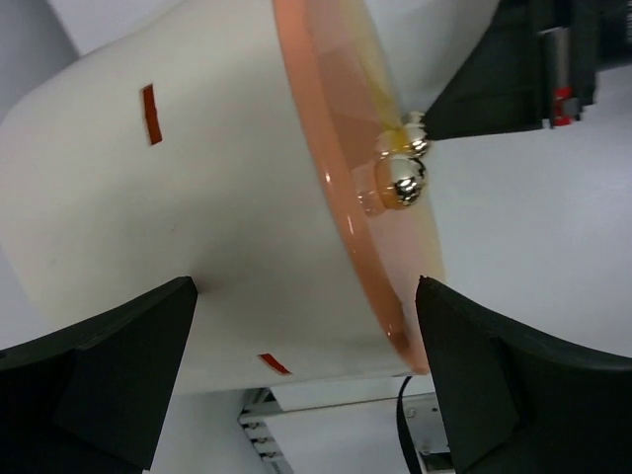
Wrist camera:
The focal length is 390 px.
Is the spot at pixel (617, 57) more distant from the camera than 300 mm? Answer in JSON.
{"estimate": false}
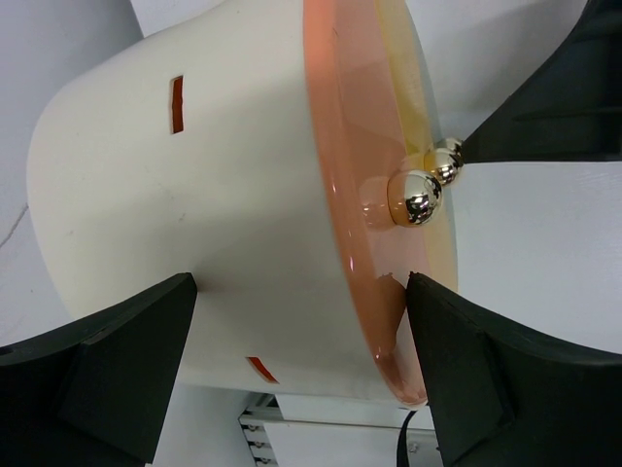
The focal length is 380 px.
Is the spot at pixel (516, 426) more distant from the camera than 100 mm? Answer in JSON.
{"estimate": false}
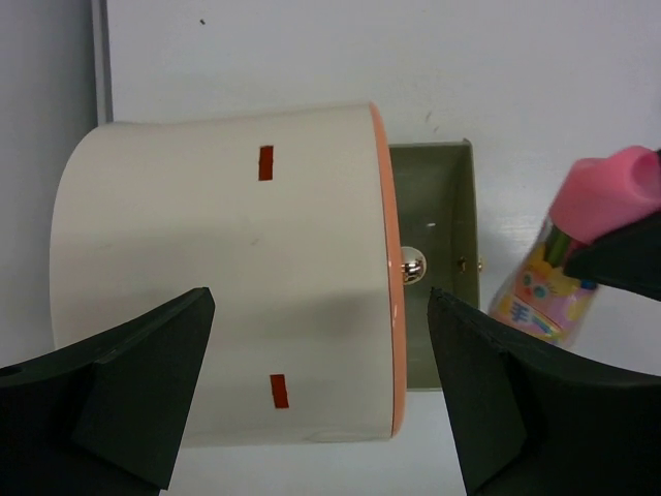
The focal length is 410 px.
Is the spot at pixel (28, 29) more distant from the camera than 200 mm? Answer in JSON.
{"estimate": true}
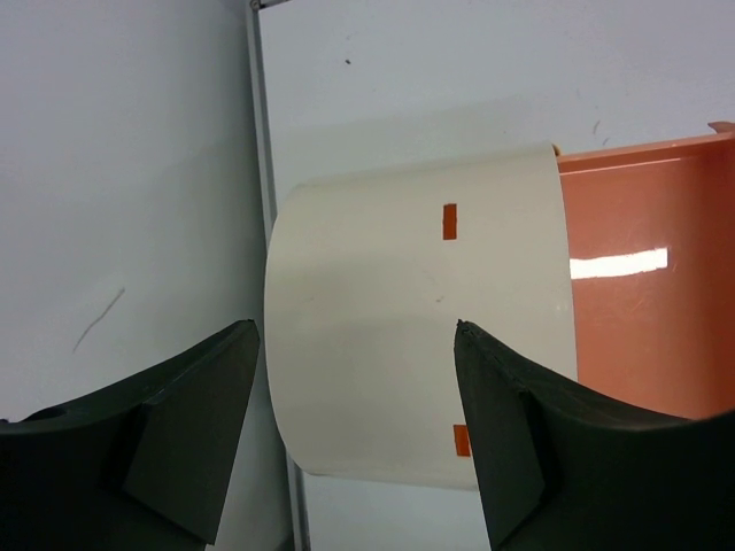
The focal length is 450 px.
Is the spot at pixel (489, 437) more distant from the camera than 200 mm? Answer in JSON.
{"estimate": false}
